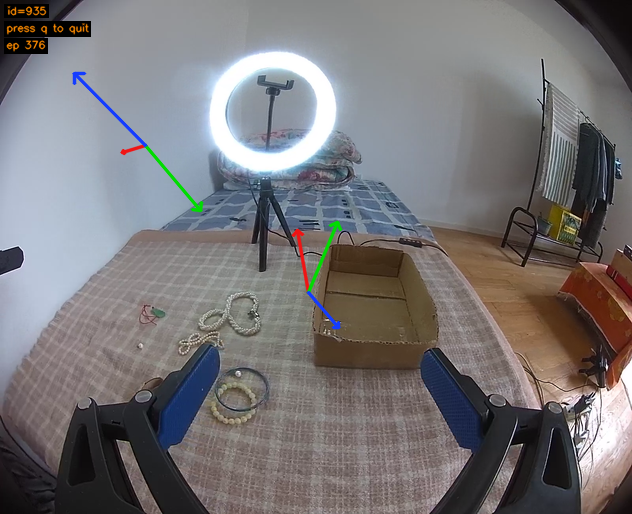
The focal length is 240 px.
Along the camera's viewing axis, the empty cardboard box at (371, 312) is 41 centimeters out.
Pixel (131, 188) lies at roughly 58 centimeters from the camera.
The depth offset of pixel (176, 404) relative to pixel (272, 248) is -54 centimeters.
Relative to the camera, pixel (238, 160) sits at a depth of 45 centimeters.
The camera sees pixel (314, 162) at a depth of 113 centimeters.
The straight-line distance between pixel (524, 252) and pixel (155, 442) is 229 centimeters.
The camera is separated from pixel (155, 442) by 4 centimeters.
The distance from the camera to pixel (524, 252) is 148 centimeters.
